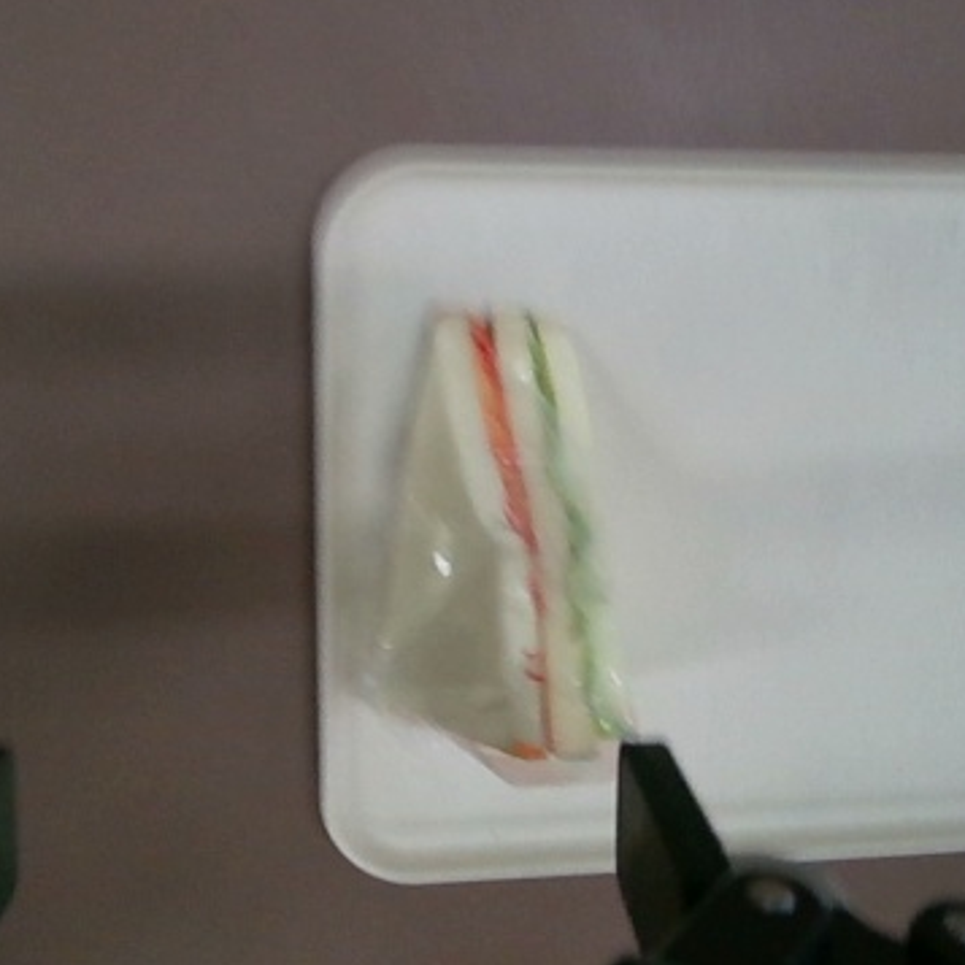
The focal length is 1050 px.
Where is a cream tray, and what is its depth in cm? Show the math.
Position in the image: (950, 379)
Endpoints: (819, 160), (819, 860)
Span in pixels = 860 − 160 = 700 px
True span ≈ 27.3 cm
Depth = focal length × true span ÷ span in pixels = 1050 × 27.3 ÷ 700 = 41.0 cm
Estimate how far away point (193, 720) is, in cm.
37.8
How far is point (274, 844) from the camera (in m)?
0.388
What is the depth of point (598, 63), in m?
0.361
